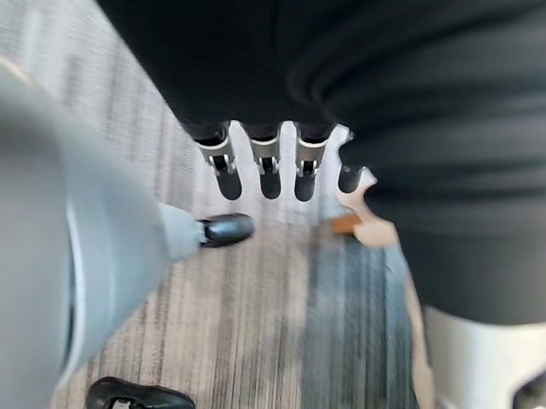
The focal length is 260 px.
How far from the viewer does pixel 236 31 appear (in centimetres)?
5.9

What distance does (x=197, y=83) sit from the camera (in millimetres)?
77

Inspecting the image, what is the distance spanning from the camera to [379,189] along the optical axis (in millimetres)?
72

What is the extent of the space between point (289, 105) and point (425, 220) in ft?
0.172

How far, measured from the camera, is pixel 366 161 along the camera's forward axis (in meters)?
0.065

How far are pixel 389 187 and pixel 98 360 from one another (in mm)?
618

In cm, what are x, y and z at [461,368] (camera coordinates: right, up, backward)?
(5.5, -4.7, -7.8)

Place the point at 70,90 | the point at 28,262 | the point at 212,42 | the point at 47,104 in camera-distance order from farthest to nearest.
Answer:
the point at 70,90
the point at 47,104
the point at 28,262
the point at 212,42

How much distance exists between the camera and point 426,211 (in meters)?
0.061

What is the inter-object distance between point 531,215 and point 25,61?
0.733 metres

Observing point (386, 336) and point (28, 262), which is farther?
point (386, 336)

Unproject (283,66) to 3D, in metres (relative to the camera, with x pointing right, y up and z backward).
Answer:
(0.001, 0.036, -0.065)

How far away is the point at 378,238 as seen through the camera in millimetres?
443

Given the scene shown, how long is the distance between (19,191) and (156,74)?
106 mm

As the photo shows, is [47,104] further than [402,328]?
No

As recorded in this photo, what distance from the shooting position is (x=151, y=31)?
0.202 feet

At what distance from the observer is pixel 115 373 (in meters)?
0.486

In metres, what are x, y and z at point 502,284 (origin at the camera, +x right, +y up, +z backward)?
(0.051, -0.017, -0.060)

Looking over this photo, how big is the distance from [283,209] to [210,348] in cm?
33.0

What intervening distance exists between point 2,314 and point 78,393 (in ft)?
1.674

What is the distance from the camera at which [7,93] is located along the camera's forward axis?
128mm

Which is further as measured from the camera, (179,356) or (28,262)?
(179,356)

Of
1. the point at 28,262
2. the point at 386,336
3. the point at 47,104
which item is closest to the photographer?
the point at 28,262
